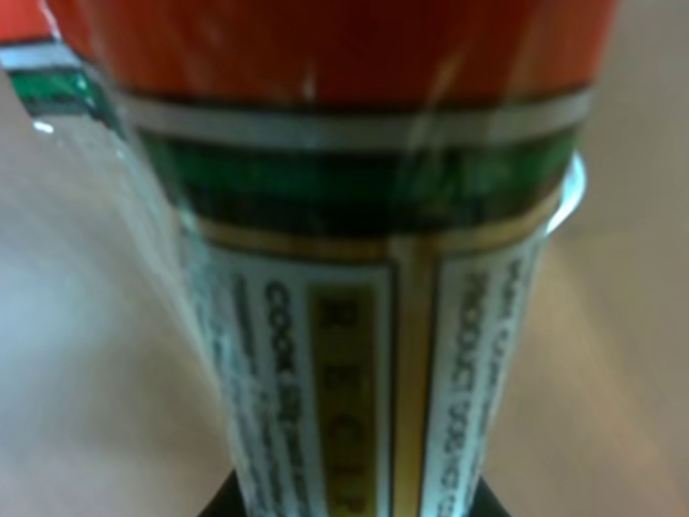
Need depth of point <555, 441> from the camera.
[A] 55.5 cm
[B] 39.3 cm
[B]
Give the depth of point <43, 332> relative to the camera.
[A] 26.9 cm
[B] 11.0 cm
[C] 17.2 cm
[A]
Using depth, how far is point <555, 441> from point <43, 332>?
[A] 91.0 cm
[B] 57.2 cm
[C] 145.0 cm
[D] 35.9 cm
[D]
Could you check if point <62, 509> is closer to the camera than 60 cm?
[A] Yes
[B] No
[A]
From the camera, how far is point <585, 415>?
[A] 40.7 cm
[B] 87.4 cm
[A]
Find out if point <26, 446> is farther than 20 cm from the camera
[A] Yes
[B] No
[A]
